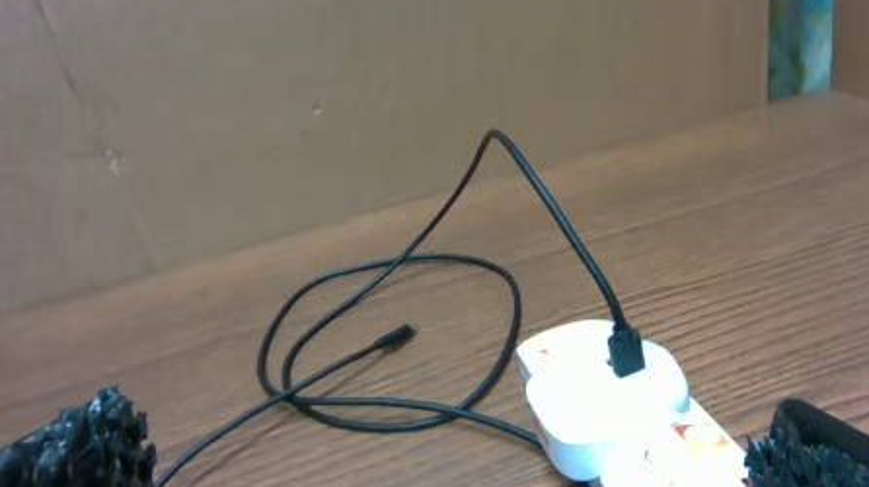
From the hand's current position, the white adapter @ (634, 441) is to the right.
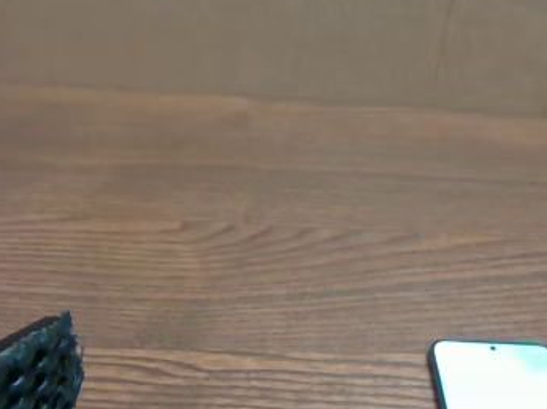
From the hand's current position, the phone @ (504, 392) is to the right.
